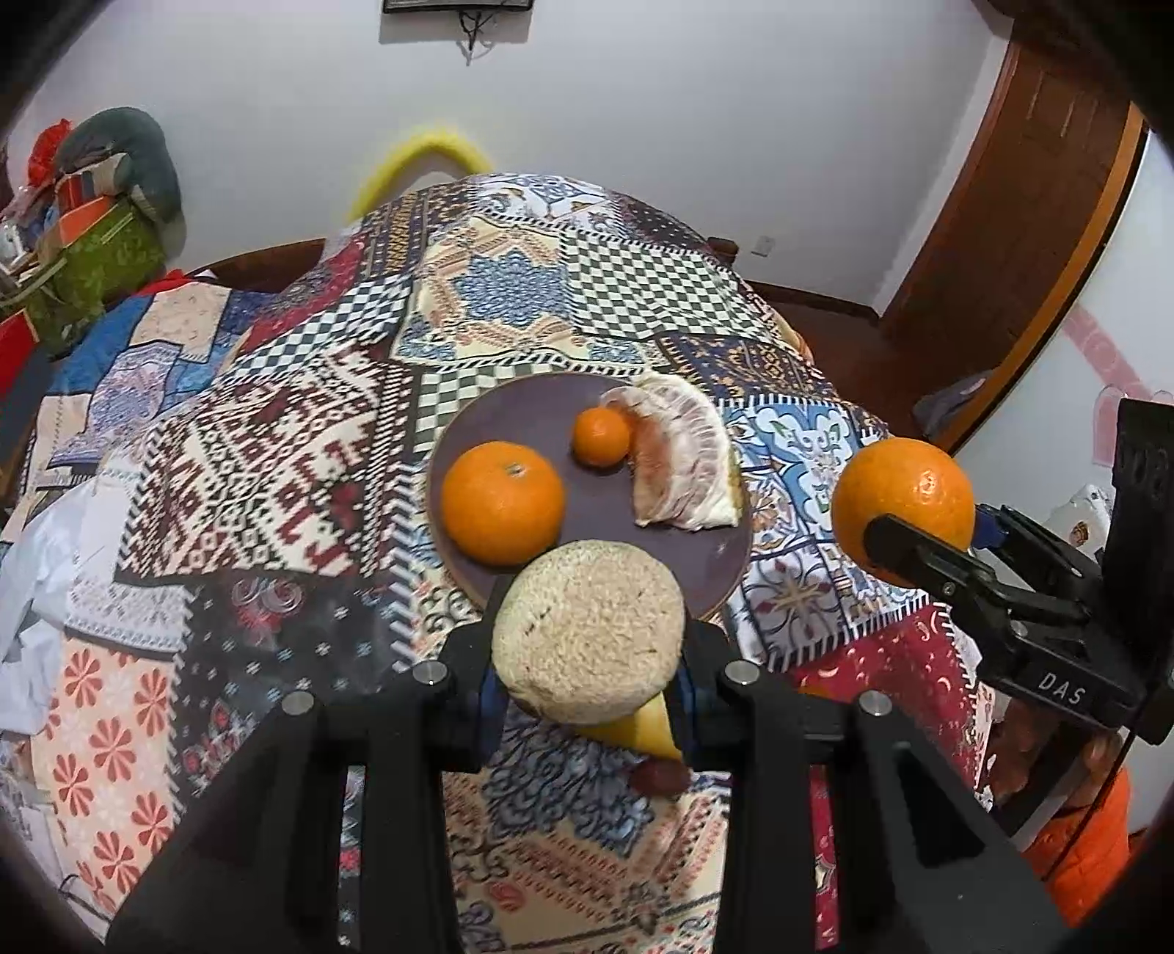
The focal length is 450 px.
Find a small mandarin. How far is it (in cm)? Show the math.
Position in the image: (602, 437)
Edge pixels: (599, 469), (606, 406)
Span in the image = sqrt((606 - 599)**2 + (469 - 406)**2) = 63 px
Real span ~ 4.0 cm
Distance = focal length * real span / span in the image = 450 * 4.0 / 63 = 28.6 cm
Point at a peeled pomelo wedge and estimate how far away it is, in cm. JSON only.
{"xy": [679, 463], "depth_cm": 25.5}
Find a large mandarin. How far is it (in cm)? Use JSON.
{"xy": [503, 501], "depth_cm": 20.6}
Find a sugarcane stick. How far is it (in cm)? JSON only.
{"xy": [588, 632], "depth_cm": 8.7}
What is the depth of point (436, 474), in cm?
24.1
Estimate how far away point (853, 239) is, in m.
1.57
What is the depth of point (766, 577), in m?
0.26
